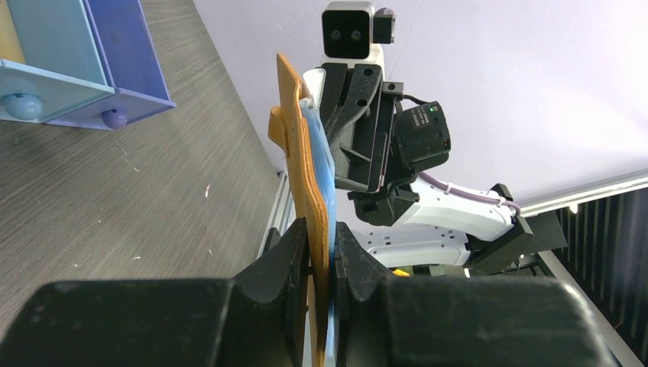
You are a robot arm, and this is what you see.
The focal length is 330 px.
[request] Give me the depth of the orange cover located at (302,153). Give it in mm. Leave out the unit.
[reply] 125
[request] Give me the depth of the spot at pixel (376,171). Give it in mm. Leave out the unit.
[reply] 263
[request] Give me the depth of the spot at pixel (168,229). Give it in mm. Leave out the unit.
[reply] 374
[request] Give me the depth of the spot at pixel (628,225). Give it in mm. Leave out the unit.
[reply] 2725
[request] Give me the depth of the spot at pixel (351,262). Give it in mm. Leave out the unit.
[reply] 91
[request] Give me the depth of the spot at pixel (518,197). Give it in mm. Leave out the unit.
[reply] 850
